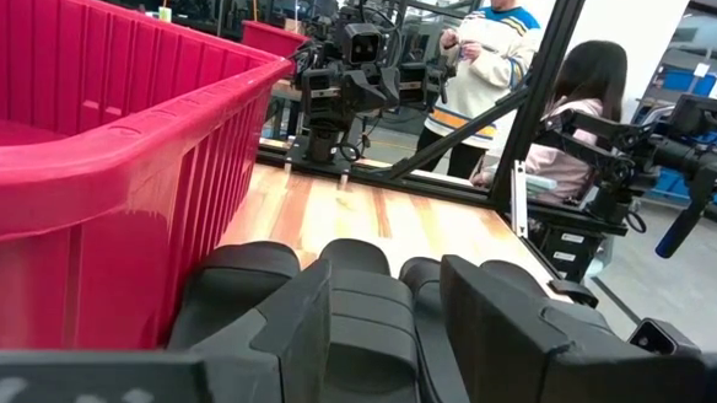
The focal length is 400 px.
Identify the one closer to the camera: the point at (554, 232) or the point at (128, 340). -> The point at (128, 340)
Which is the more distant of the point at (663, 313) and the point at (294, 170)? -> The point at (663, 313)
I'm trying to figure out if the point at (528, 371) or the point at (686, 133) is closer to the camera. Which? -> The point at (528, 371)
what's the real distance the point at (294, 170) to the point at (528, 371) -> 732 mm
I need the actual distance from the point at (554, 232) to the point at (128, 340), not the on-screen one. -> 823 mm
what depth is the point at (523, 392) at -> 65 mm
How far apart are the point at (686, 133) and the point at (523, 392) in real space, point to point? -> 871 mm
